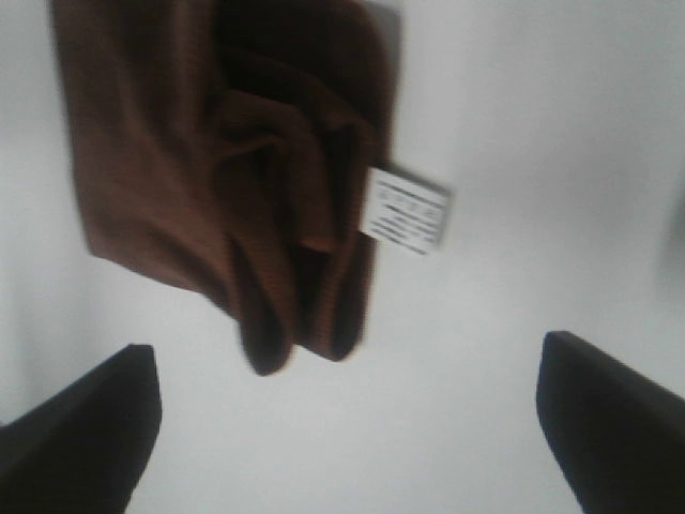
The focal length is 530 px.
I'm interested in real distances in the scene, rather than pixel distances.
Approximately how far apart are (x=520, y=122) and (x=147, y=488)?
1.069 feet

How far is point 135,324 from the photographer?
0.996 feet

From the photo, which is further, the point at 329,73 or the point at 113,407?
the point at 329,73

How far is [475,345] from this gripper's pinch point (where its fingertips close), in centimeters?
8.3

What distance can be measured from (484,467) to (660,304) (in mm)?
90

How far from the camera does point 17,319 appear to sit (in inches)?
15.04

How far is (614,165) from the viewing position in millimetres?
150

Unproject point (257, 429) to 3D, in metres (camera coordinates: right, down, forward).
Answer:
(-0.043, 0.096, 0.271)

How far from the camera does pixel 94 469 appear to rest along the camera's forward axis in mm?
92

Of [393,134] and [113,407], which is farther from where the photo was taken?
[393,134]

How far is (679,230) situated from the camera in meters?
0.146

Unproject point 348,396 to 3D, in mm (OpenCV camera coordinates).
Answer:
(2, 68, 230)

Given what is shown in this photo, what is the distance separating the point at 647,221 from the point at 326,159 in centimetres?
10.0

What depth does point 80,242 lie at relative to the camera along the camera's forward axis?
0.309 meters

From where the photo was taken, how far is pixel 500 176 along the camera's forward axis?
0.549 ft

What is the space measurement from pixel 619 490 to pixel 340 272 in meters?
0.120

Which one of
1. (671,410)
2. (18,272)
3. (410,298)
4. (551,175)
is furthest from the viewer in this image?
(18,272)

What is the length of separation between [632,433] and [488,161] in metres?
0.098

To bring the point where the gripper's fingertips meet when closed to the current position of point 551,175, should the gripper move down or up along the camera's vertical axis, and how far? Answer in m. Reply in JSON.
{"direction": "up", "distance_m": 0.050}

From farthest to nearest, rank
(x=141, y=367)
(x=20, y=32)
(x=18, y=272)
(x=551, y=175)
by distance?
(x=18, y=272)
(x=20, y=32)
(x=551, y=175)
(x=141, y=367)

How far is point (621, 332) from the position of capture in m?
0.161

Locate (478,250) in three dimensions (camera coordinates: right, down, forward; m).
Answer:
(0.045, 0.004, 0.178)

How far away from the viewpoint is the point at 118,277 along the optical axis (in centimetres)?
29.9

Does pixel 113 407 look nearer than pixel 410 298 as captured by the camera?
Yes

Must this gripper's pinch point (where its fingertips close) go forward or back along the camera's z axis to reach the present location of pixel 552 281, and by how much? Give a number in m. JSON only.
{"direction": "forward", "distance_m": 0.047}

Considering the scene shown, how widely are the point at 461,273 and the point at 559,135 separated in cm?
5.5

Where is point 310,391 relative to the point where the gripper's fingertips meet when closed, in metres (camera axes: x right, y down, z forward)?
(-0.015, 0.037, 0.121)
